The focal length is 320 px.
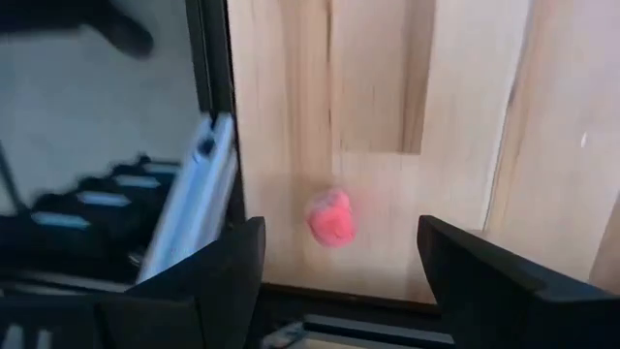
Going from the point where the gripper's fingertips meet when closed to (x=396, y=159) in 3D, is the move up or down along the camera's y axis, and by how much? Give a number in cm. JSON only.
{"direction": "up", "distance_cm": 2.7}

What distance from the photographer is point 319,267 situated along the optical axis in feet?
0.617

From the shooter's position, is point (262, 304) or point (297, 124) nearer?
point (297, 124)

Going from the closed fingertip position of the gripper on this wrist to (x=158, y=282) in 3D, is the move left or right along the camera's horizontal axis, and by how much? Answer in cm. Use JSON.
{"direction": "left", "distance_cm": 4.2}

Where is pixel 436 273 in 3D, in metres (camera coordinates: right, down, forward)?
(0.035, 0.028, 0.091)

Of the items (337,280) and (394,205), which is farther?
(337,280)

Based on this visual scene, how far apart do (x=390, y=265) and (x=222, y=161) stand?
0.108m

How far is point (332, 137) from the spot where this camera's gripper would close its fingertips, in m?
0.063

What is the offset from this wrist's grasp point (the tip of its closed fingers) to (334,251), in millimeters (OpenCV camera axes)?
(1, 25, 73)

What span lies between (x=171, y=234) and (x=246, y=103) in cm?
7.3

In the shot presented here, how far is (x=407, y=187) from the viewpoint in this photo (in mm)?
160

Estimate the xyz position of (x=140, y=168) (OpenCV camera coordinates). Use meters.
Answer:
(-0.105, -0.005, 0.189)

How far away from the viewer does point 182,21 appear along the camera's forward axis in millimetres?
154

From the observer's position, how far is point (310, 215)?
0.158 metres

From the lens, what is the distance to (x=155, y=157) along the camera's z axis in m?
0.184

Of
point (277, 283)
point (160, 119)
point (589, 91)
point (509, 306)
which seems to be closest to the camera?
point (509, 306)

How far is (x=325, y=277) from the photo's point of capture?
189 mm

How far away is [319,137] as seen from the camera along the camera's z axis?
0.161m

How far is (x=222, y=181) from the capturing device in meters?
0.162

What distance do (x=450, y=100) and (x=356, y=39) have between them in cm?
5.1

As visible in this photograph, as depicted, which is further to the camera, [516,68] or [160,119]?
[160,119]

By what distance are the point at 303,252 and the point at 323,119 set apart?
0.080 meters

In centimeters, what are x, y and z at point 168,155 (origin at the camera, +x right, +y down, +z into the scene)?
(-8.5, -1.2, 18.1)

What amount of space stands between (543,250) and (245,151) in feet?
0.530

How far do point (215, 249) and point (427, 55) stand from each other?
0.119m

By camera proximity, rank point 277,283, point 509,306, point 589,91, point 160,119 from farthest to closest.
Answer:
1. point 277,283
2. point 160,119
3. point 589,91
4. point 509,306

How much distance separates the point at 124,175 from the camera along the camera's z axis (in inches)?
7.64
